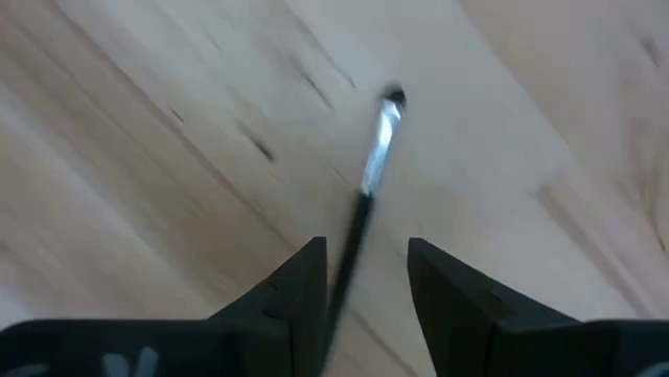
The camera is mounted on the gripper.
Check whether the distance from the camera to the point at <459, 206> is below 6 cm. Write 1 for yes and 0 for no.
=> 0
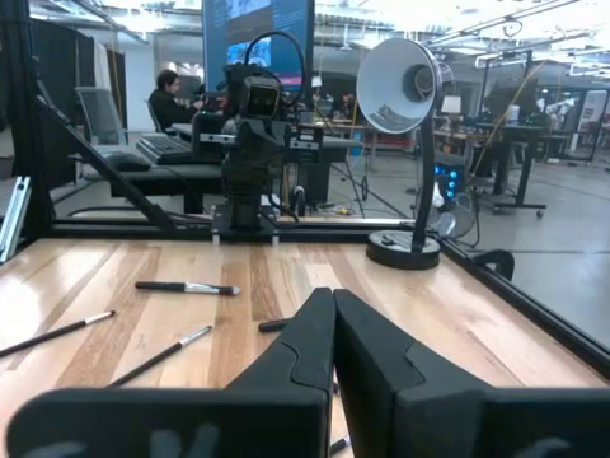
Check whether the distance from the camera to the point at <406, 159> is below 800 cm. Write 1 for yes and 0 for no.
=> 1
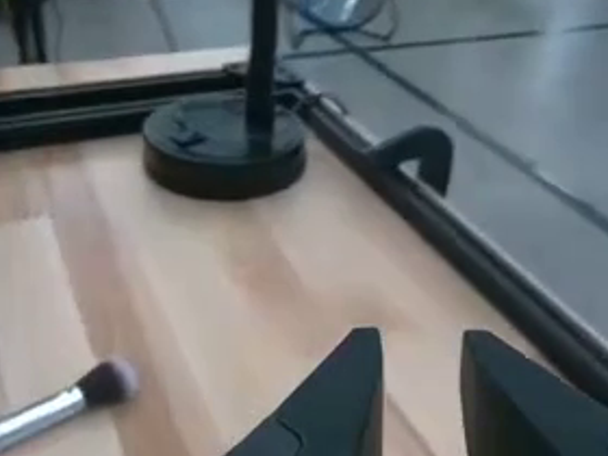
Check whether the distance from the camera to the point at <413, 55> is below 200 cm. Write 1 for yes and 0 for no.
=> 0
